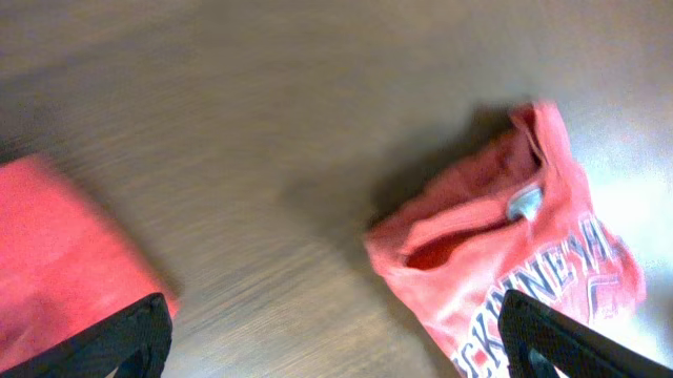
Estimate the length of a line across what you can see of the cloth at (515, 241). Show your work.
True size ~ 18.7 cm
Endpoints: (402, 301), (591, 202)
Size in pixels = sqrt((591 - 402)**2 + (301 - 202)**2) = 213 px
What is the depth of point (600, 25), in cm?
35.5
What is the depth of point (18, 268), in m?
0.25
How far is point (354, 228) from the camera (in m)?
0.33
